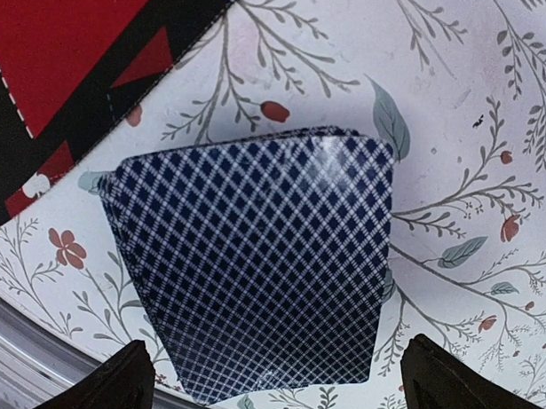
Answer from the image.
Input: So is the spot at 374,154 further from the camera than 100 millimeters, would you say? Write 1 for yes and 0 for no.
Output: 0
Input: So is the spot at 76,208 further from the camera than 40 millimeters, would you say? Write 1 for yes and 0 for no.
Output: 1
Input: So is the spot at 322,230 further from the camera than 30 millimeters, would you say? Write 1 for yes and 0 for no.
Output: 1
Input: So is the spot at 481,57 further from the camera than 51 millimeters, would you say? Write 1 for yes and 0 for no.
Output: 1
Input: So is the spot at 303,50 further from the camera than 49 millimeters, would you say? Write 1 for yes and 0 for no.
Output: 1
Input: So is the spot at 502,29 further from the camera than 40 millimeters, would you say? Write 1 for yes and 0 for no.
Output: 1
